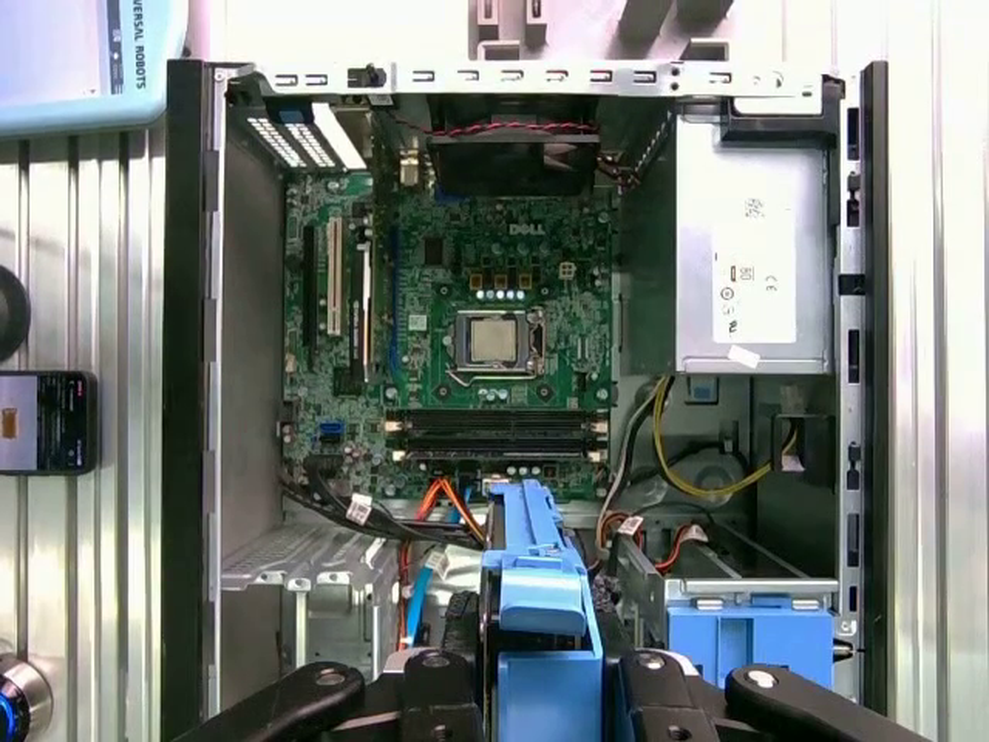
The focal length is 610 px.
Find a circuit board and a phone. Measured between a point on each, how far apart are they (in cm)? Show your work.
Circuit board: pixel (496, 286), depth ≈ 44.9 cm
Phone: pixel (47, 405), depth ≈ 45.9 cm
Difference across the image ≈ 35.2 cm
Depth difference = 45.9 - 44.9 = 1.0 cm
Distance = √(difference across the image² + depth difference²) = √(35.2² + 1.0²) = 35.2 cm
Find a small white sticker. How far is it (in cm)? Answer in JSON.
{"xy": [739, 354], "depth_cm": 31.2}
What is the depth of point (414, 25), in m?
0.469
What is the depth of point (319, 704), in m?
0.095
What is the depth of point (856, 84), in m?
0.304
